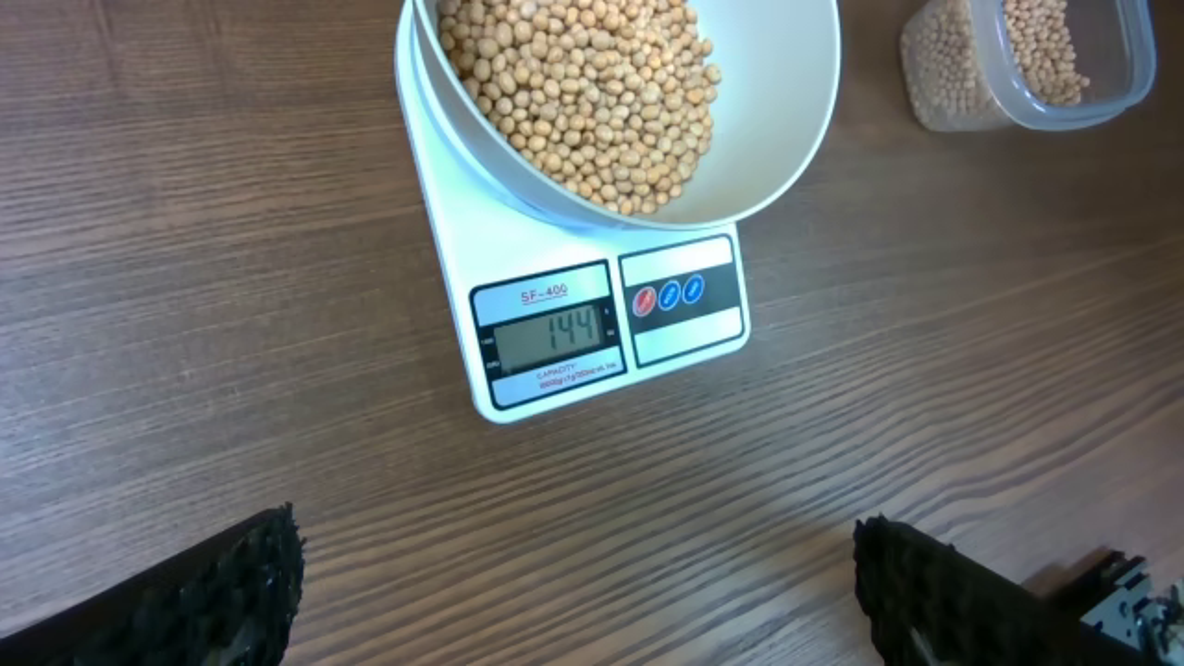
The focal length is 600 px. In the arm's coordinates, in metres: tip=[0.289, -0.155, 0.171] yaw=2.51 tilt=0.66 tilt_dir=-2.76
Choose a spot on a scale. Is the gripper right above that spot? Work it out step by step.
Scale: pixel (594, 306)
Where the gripper would land: (433, 443)
Offset right in the picture ≈ 0.069 m
Offset up in the picture ≈ 0.064 m
Picture right, in the arm's axes = (cos(yaw), sin(yaw)) = (cos(2.51), sin(2.51)) = (-0.807, 0.590)
Picture up, in the arm's axes = (-sin(yaw), cos(yaw)) = (-0.590, -0.807)
Move = offset right × picture right + offset up × picture up = 0.069 × (-0.807, 0.590) + 0.064 × (-0.590, -0.807) = (-0.093, -0.011) m
Target = tip + move = (0.289, -0.155) + (-0.093, -0.011) = (0.196, -0.166) m
Length of the move = √((-0.093)² + (-0.011)²) = 0.094 m
Lined up (within 0.02 m)? 0.094 ≥ 0.02, so no
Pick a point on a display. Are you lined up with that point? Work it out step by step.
Display: pixel (537, 341)
Where the gripper would land: (433, 443)
Offset right in the picture ≈ 0.042 m
Offset up in the picture ≈ 0.047 m
Picture right, in the arm's axes = (cos(yaw), sin(yaw)) = (cos(2.51), sin(2.51)) = (-0.807, 0.590)
Picture up, in the arm's axes = (-sin(yaw), cos(yaw)) = (-0.590, -0.807)
Move = offset right × picture right + offset up × picture up = 0.042 × (-0.807, 0.590) + 0.047 × (-0.590, -0.807) = (-0.062, -0.013) m
Target = tip + move = (0.289, -0.155) + (-0.062, -0.013) = (0.227, -0.168) m
Length of the move = √((-0.062)² + (-0.013)²) = 0.063 m
Lined up (within 0.02 m)? 0.063 ≥ 0.02, so no
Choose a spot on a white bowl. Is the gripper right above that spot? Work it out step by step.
White bowl: pixel (774, 36)
Where the gripper would land: (433, 443)
Offset right in the picture ≈ 0.126 m
Offset up in the picture ≈ 0.178 m
Picture right, in the arm's axes = (cos(yaw), sin(yaw)) = (cos(2.51), sin(2.51)) = (-0.807, 0.590)
Picture up, in the arm's axes = (-sin(yaw), cos(yaw)) = (-0.590, -0.807)
Move = offset right × picture right + offset up × picture up = 0.126 × (-0.807, 0.590) + 0.178 × (-0.590, -0.807) = (-0.207, -0.069) m
Target = tip + move = (0.289, -0.155) + (-0.207, -0.069) = (0.082, -0.224) m
Length of the move = √((-0.207)² + (-0.069)²) = 0.218 m
Lined up (within 0.02 m)? 0.218 ≥ 0.02, so no
